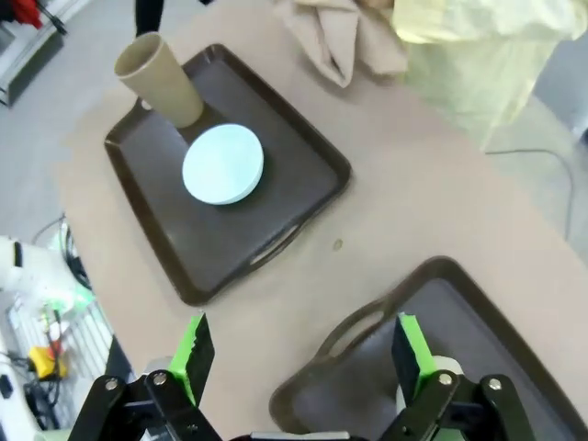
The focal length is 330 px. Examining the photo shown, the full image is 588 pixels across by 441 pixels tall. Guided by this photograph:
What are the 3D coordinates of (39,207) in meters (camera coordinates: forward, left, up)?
(1.810, 1.746, 0.134)

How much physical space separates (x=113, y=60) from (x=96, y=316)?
87.65 inches

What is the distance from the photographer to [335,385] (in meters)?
0.372

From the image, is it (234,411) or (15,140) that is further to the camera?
(15,140)

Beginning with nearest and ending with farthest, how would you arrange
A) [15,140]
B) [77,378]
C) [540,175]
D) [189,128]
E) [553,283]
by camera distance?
1. [553,283]
2. [189,128]
3. [77,378]
4. [540,175]
5. [15,140]

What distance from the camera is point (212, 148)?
1.436 feet

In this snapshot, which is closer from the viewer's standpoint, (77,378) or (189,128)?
(189,128)

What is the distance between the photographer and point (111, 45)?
6.973 feet

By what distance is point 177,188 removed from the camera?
1.637ft

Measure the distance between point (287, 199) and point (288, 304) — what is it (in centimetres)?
13.9

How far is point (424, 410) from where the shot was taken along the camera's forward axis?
0.255 ft

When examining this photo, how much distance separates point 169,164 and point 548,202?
1.451 metres

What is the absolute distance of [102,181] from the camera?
1.813 feet

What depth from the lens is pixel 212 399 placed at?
0.404 meters

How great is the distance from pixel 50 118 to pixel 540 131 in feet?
10.709

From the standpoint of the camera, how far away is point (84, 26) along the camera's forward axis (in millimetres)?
2404

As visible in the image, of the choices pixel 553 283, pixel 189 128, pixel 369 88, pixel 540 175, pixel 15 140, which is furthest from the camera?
pixel 15 140

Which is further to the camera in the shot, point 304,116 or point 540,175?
point 540,175

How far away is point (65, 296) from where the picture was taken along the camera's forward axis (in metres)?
0.638

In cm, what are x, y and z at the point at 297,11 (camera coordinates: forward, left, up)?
(38.3, -0.3, 28.7)

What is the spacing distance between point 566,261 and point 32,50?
4361mm

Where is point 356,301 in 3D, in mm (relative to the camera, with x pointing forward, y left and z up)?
(398, -76, -92)

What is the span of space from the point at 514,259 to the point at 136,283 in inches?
21.34
